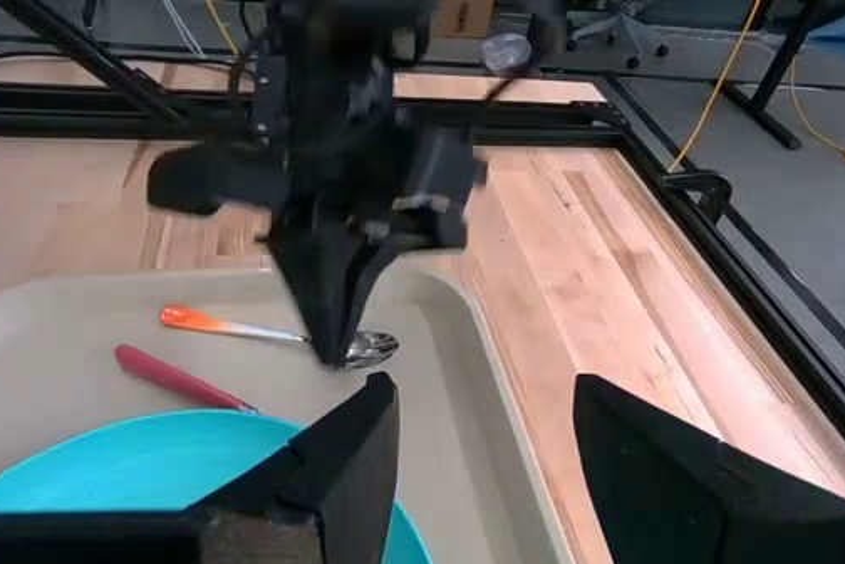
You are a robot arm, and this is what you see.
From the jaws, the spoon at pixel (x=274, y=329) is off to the left as seen in the photo.
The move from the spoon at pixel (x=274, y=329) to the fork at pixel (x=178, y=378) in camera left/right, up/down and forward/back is 5 centimeters left, 3 centimeters down and 5 centimeters back.
